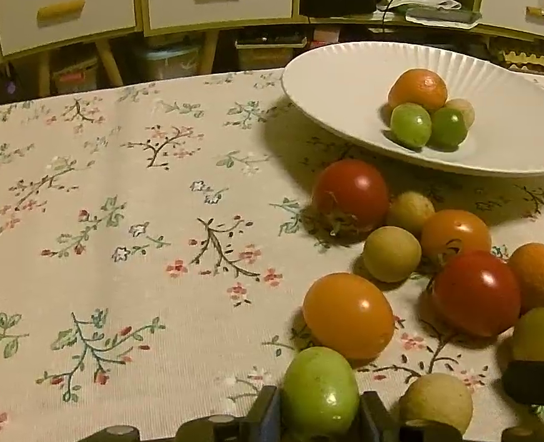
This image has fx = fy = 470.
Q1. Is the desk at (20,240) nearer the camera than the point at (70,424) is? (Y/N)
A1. N.

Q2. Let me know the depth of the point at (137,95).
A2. Approximately 36.6 cm.

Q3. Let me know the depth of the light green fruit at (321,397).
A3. Approximately 13.9 cm.

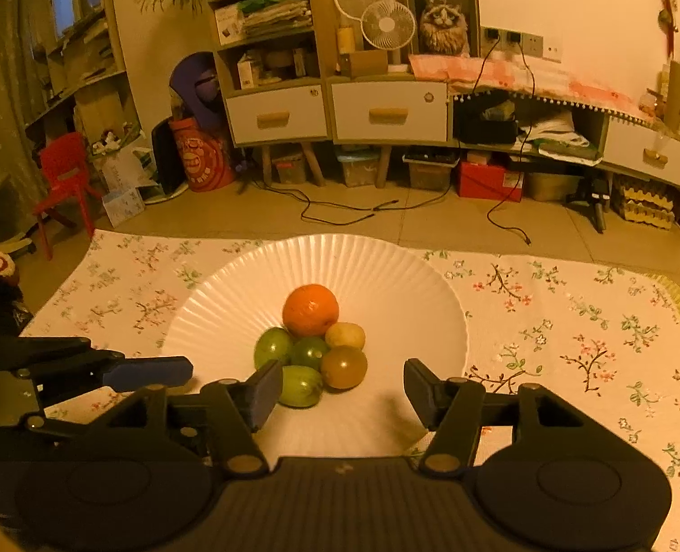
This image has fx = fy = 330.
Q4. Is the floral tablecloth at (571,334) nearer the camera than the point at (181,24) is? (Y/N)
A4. Y.

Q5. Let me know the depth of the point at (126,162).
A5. Approximately 129.2 cm.

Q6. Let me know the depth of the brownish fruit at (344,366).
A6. Approximately 20.1 cm.

